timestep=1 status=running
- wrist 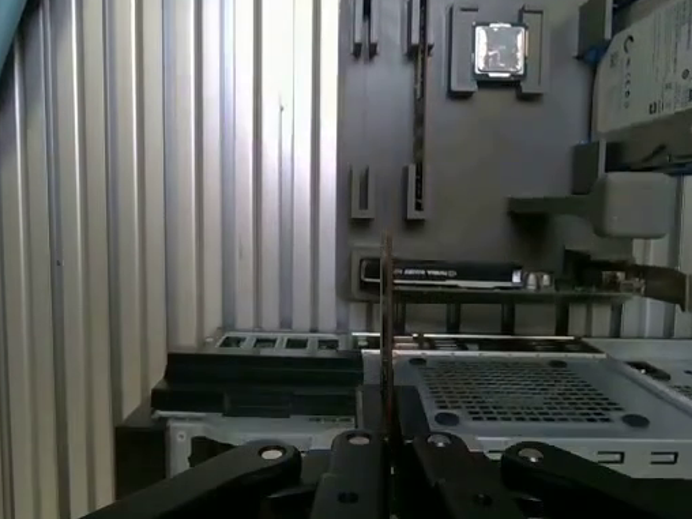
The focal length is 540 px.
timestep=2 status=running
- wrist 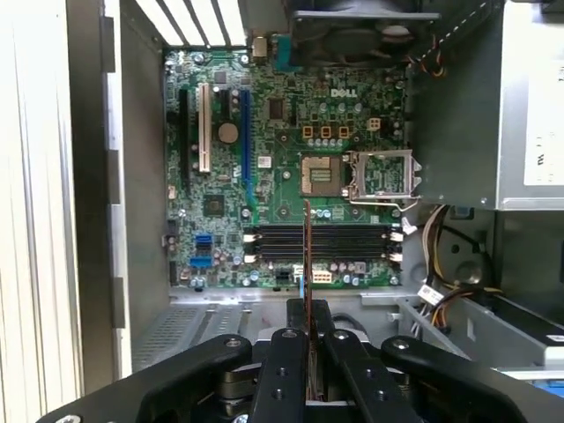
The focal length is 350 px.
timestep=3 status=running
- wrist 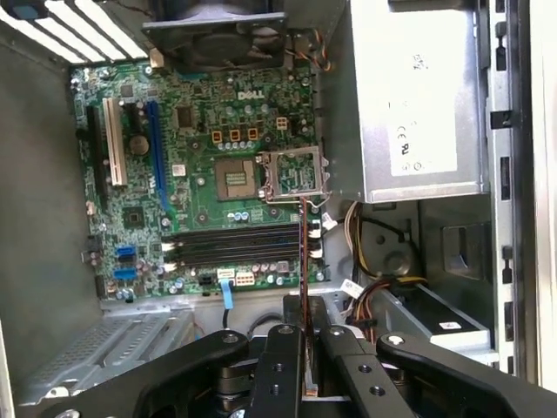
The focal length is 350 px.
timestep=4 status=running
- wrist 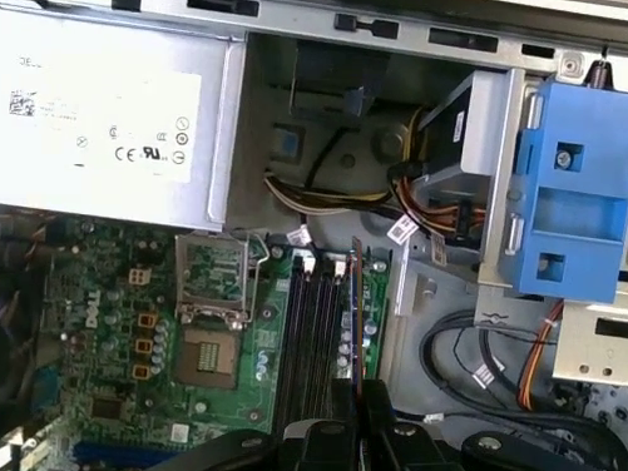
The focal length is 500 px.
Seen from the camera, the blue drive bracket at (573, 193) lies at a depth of 0.19 m.
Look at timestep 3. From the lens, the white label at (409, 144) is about 0.22 m away.
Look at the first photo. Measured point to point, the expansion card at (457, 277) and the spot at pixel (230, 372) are 0.13 m apart.
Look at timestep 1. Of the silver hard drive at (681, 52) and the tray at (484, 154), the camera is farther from the tray.
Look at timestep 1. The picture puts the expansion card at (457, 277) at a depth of 0.30 m.
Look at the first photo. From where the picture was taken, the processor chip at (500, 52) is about 0.34 m away.
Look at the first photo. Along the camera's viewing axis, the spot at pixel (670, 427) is 0.23 m out.
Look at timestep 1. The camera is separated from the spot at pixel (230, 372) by 0.24 m.
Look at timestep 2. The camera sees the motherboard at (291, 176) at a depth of 0.36 m.
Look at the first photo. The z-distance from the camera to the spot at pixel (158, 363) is 0.38 m.
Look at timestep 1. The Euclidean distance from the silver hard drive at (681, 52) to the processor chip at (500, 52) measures 0.11 m.
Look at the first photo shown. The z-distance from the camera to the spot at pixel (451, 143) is 0.36 m.
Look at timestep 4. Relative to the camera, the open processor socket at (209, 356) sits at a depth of 0.35 m.
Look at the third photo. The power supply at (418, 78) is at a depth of 0.21 m.
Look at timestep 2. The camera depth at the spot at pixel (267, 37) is 0.32 m.
